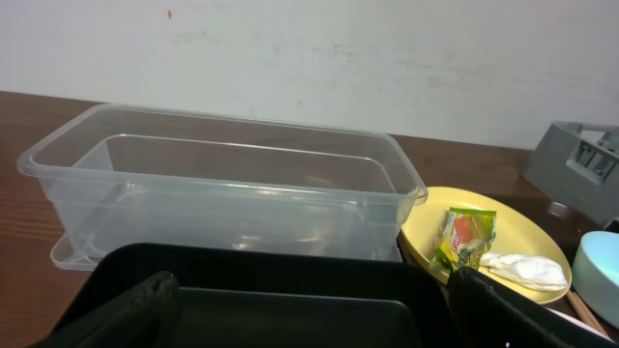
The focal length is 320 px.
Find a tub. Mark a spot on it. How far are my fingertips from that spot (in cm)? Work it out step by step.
Where the fingertips would meet: at (309, 286), depth ≈ 9.5 cm
Tub: at (222, 184), depth ≈ 23.4 cm
Forward = object depth - fingertip depth = 23.4 - 9.5 = 13.9 cm
Right of the fingertips ≈ -6.6 cm
Down from the fingertips ≈ -2.7 cm
Distance = √(forward² + right² + down²) = √(13.9² + (-6.6)² + (-2.7)²) = 15.6 cm
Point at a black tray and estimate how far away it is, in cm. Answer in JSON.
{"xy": [280, 280], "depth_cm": 27.4}
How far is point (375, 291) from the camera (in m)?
0.283
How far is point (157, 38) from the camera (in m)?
0.515
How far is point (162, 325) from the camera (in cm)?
8.6
